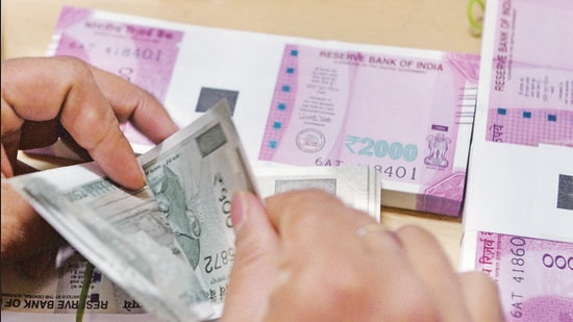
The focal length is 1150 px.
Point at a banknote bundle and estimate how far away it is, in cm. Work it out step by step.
Location: (300, 98)
Opposite edges: (56, 32), (469, 139)
Span in the image = √((469 - 56)² + (139 - 32)²) = 427 px
Real span ≈ 16.3 cm
Depth = focal length · real span / span in the image = 1150 · 16.3 / 427 = 43.9 cm
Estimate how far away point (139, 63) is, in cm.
45.4
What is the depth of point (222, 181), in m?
0.359
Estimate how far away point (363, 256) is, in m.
0.316
